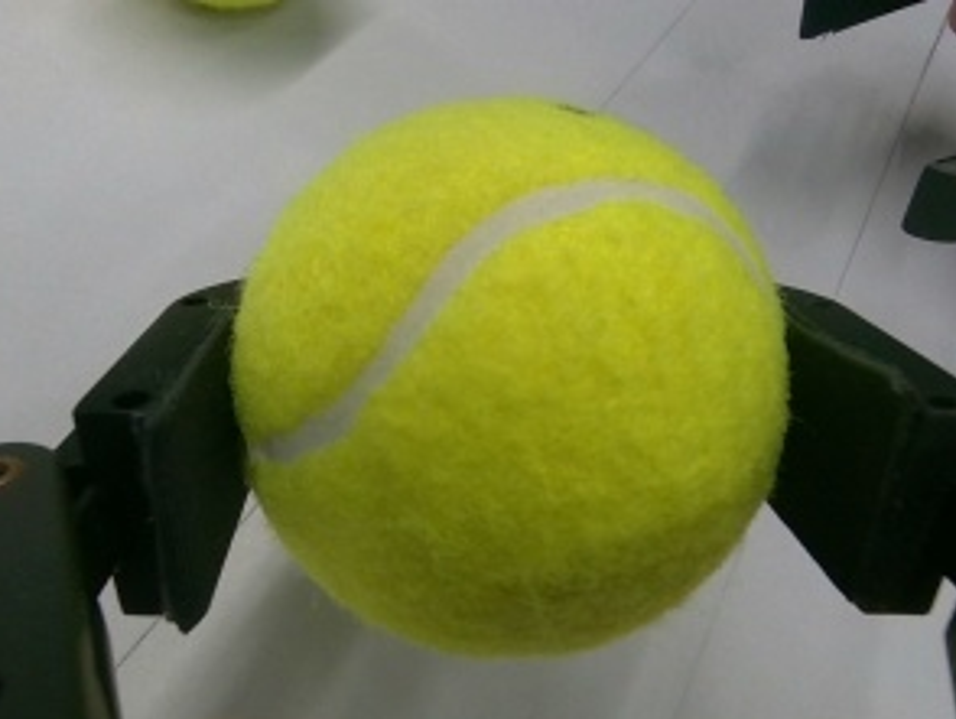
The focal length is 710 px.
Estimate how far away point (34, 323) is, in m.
0.145
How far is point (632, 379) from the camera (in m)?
0.067
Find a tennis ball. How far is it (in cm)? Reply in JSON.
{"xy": [512, 359], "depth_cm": 6.6}
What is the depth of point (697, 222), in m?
0.073
